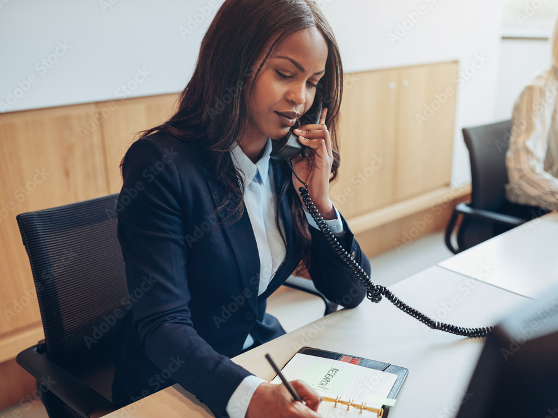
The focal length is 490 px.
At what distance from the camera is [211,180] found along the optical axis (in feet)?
3.43

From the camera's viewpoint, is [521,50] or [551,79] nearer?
[551,79]

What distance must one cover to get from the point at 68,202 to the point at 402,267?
2.07 m

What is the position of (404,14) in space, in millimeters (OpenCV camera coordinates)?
(772, -1200, 2984)

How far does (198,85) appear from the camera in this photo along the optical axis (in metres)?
1.06

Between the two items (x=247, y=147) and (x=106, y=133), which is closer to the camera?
(x=247, y=147)

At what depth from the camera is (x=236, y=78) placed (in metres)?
1.01

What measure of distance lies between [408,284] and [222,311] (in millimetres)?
497

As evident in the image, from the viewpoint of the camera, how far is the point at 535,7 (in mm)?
3608

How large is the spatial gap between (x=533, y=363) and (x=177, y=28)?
2.01 m

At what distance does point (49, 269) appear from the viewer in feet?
3.56

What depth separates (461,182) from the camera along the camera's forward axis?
12.2ft

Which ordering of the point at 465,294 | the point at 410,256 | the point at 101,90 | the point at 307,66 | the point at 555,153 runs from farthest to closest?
1. the point at 410,256
2. the point at 555,153
3. the point at 101,90
4. the point at 465,294
5. the point at 307,66

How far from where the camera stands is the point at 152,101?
2.05 metres

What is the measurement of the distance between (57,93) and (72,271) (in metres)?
0.94

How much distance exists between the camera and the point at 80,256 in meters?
1.14

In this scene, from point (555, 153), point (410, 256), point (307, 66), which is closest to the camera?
point (307, 66)

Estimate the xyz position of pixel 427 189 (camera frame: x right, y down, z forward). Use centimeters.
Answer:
(106, -14, 347)

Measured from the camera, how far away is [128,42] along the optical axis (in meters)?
1.92

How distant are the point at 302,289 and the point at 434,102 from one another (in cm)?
236

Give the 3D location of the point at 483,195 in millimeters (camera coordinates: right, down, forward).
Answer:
(878, -57, 2083)

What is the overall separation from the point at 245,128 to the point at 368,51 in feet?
6.41
